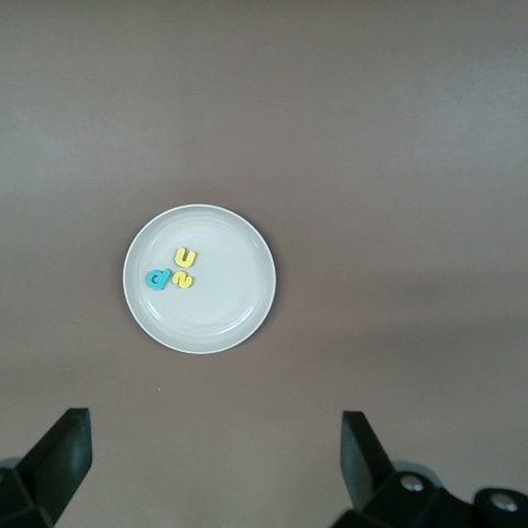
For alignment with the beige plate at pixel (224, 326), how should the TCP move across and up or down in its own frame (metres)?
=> 0.017 m to the left, 0.071 m down.
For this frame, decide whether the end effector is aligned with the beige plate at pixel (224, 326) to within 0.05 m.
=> Nope.
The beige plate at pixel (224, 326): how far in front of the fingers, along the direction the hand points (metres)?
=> 0.413 m.
